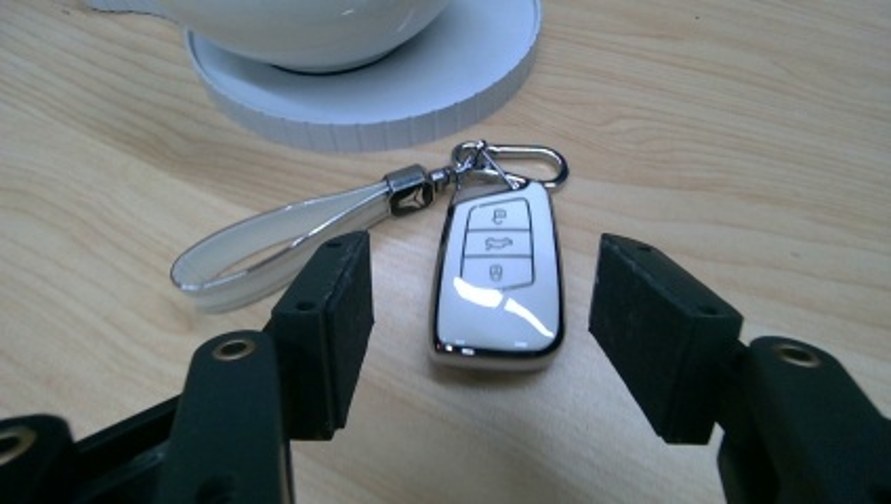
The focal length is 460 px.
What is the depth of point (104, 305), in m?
0.151
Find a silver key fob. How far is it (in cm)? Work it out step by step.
Location: (496, 318)
Edges: (438, 275), (560, 275)
Size in pixels = 560 − 438 = 122 px
Real size ≈ 3.7 cm
Depth = focal length × real size ÷ size in pixels = 460 × 3.7 ÷ 122 = 14.0 cm
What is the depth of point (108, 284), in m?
0.156
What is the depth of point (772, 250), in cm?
16.3
